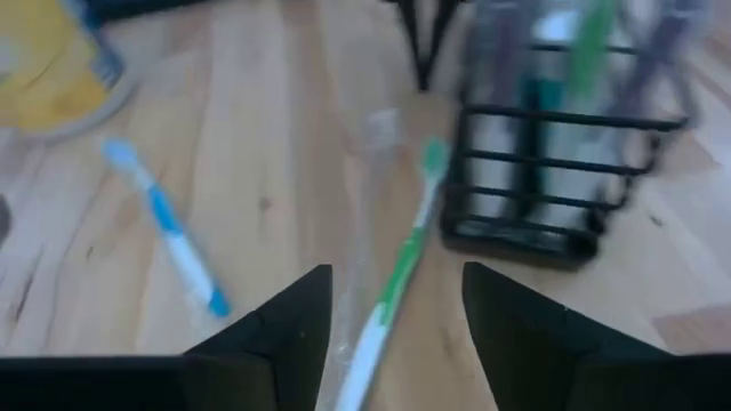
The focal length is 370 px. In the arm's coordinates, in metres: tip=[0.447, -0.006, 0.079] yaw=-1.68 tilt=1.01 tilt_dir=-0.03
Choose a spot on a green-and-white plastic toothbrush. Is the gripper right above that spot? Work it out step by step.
Green-and-white plastic toothbrush: at (398, 274)
Going straight down, the gripper lands at: (415, 358)
Error right in the image: about -0.006 m
Error up in the image: about 0.044 m
Image right, in the arm's axes = (cos(yaw), sin(yaw)) = (cos(-1.68), sin(-1.68)) = (-0.109, -0.994)
Image up, in the arm's axes = (-sin(yaw), cos(yaw)) = (0.994, -0.109)
Move = error right * image right + error up * image up = -0.006 * (-0.109, -0.994) + 0.044 * (0.994, -0.109) = (0.044, 0.001) m
Target = tip + move = (0.447, -0.006) + (0.044, 0.001) = (0.491, -0.005) m
Distance to move = sqrt(0.044^2 + 0.001^2) = 0.044 m
Lined up (within 0.02 m)? 0.044 >= 0.02, so no
